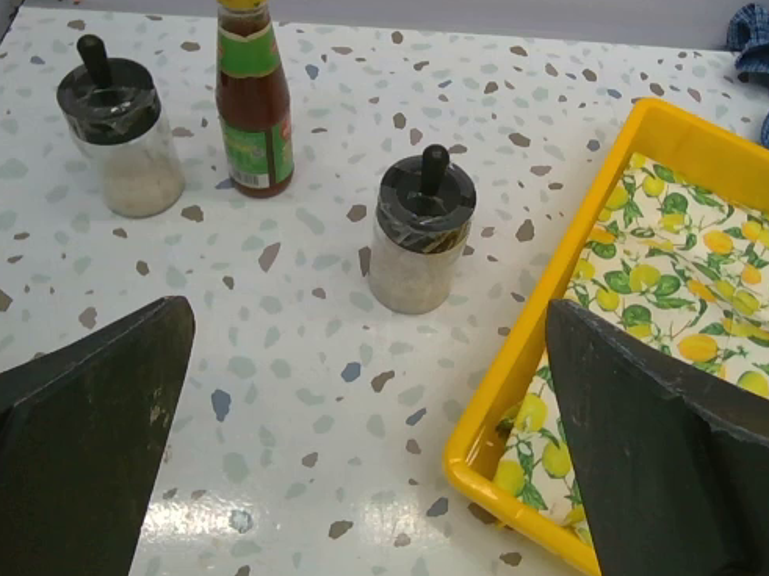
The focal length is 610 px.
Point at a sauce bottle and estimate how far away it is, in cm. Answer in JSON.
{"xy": [254, 97], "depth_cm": 41.5}
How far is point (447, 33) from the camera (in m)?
0.650
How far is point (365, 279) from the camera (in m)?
0.468
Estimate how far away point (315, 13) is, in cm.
67.0
